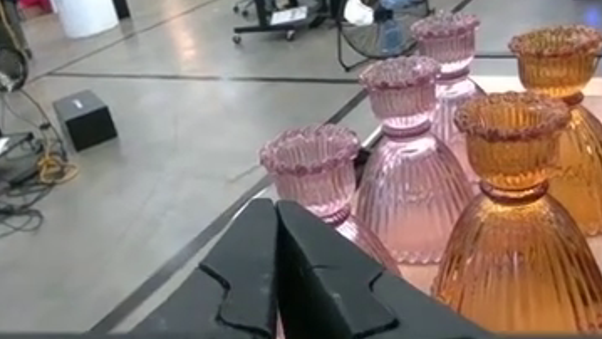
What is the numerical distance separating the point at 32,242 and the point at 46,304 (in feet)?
1.54

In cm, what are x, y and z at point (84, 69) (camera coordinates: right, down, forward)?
(-184.5, -84.6, 438.1)

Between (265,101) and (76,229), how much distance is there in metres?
1.32

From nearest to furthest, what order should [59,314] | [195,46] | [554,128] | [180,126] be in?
[554,128]
[59,314]
[180,126]
[195,46]

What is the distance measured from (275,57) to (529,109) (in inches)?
141.41

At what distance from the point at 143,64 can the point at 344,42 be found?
166.3 centimetres

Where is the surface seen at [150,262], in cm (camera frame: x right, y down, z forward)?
(-55.8, 34.2, 196.9)

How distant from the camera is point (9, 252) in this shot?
2171 mm

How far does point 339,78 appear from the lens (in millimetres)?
3218

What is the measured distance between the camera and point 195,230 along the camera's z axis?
6.912 feet

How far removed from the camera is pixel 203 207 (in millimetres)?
2249

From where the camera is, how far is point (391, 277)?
0.249ft

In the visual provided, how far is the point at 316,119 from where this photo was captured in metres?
2.77

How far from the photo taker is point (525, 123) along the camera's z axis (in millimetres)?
207

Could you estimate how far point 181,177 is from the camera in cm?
250.1

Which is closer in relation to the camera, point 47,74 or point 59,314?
point 59,314

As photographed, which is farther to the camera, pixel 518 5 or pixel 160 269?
pixel 518 5
